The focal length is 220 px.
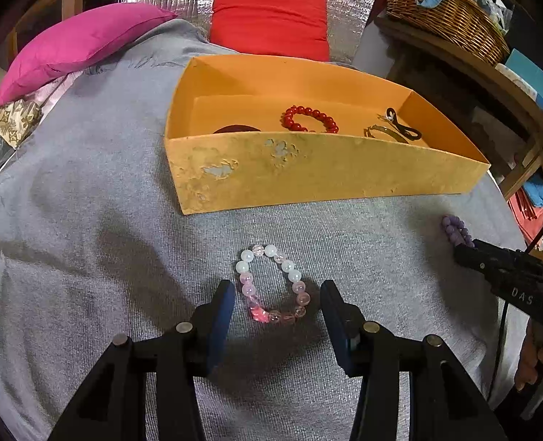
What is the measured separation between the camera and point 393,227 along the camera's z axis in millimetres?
165

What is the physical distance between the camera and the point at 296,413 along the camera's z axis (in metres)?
0.084

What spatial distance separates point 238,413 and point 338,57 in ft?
3.558

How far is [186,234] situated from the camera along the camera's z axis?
5.55 inches

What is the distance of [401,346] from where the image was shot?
63 millimetres

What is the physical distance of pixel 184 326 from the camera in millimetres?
74

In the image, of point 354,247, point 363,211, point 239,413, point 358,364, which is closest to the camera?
point 358,364

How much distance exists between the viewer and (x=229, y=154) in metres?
0.113

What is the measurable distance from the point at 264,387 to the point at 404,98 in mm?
443

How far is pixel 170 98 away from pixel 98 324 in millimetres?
276

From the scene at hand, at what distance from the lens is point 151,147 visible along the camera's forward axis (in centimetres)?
18.5

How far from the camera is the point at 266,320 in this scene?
11.4cm

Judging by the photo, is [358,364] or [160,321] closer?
[358,364]

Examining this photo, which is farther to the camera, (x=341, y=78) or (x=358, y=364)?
(x=341, y=78)

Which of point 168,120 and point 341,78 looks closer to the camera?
point 168,120

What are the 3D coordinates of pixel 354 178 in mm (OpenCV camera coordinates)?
(61, -31, 153)

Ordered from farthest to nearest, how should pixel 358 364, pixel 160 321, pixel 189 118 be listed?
pixel 189 118, pixel 160 321, pixel 358 364

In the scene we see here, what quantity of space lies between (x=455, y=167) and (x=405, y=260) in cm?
12.2

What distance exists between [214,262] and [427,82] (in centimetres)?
113.2

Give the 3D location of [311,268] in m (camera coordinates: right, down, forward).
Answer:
(0.026, 0.030, 0.137)

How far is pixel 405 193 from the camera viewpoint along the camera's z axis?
0.611ft

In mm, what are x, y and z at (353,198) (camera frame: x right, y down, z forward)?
(68, -19, 174)

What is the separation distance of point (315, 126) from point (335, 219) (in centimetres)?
11.9
